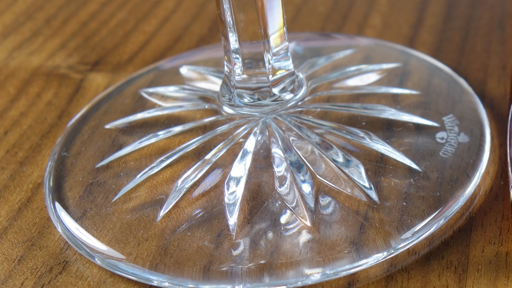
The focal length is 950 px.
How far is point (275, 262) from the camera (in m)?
0.151
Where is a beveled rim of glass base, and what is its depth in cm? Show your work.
Pixel: (276, 285)
Edge pixels: (50, 218), (488, 157)
Size in pixels = sqrt((488 - 50)^2 + (218 - 157)^2) = 442 px
Actual size: about 7.2 cm
Depth = focal length * actual size / size in pixels = 950 * 7.2 / 442 = 15.5 cm
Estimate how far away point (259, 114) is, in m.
0.180
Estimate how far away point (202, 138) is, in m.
0.177
